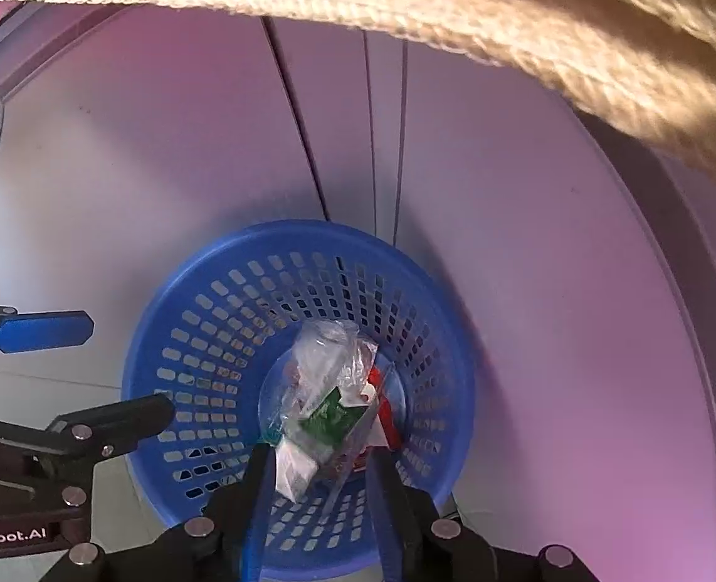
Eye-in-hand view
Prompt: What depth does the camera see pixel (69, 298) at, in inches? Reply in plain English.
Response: The estimated depth of pixel (69, 298) from the camera is 10.8 inches.

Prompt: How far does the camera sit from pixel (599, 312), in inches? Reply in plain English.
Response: Looking through the camera, pixel (599, 312) is about 4.3 inches away.

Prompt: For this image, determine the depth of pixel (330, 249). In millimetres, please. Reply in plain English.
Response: The distance between the lens and pixel (330, 249) is 286 millimetres.

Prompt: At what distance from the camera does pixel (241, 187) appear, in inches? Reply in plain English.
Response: Pixel (241, 187) lies at roughly 10.9 inches from the camera.

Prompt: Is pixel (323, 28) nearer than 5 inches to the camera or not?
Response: no

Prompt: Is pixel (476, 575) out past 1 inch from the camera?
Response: yes

